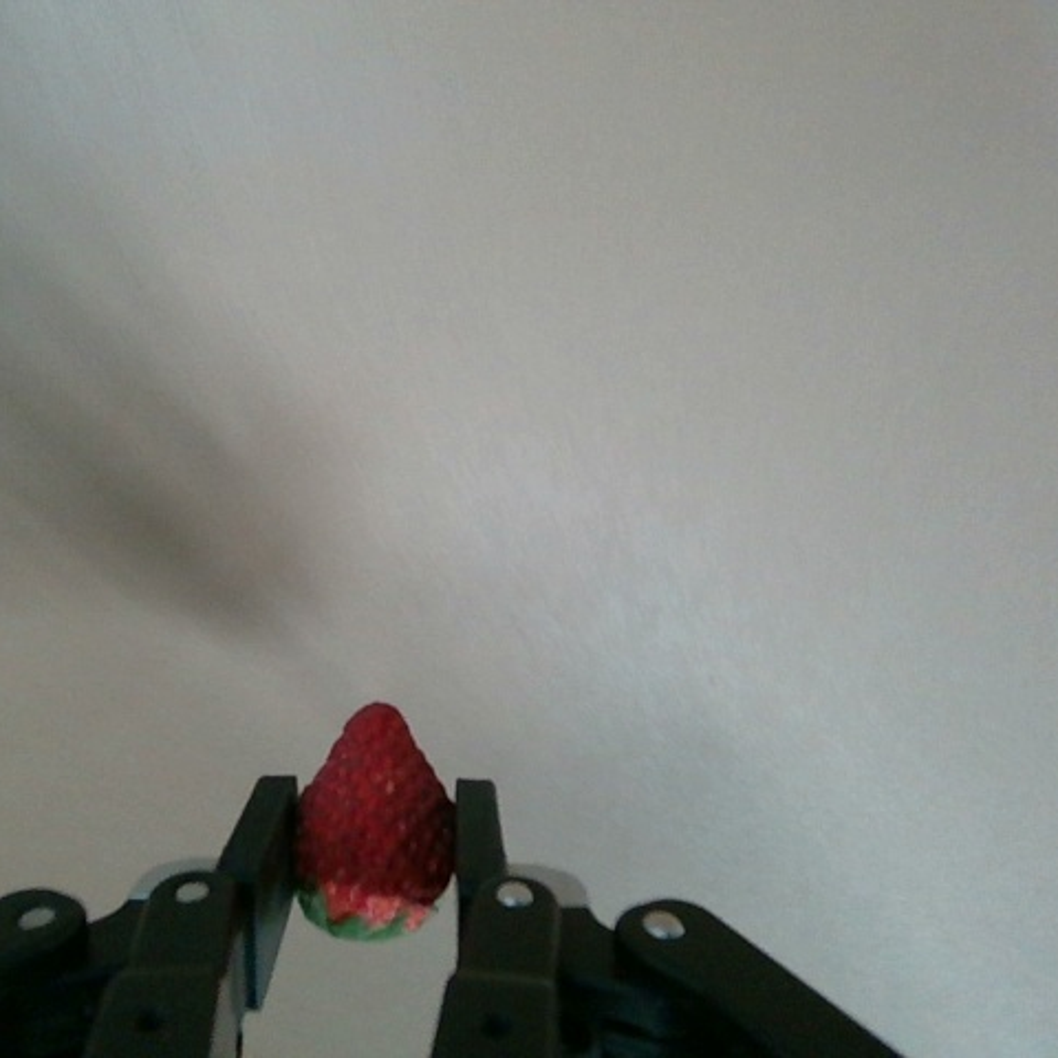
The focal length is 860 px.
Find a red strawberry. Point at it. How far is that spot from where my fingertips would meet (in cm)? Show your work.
Where the fingertips would meet: pixel (374, 861), depth ≈ 16.4 cm
Red strawberry: pixel (371, 825), depth ≈ 13.9 cm
Ahead = object depth − fingertip depth = 13.9 − 16.4 = -2.5 cm
Right of the fingertips ≈ 0.1 cm
Down from the fingertips ≈ -1.5 cm
Distance = √(ahead² + right² + down²) = √((-2.5)² + 0.1² + (-1.5)²) = 2.9 cm
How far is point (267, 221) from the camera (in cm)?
20.4
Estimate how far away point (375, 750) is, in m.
0.149
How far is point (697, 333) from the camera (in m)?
0.227
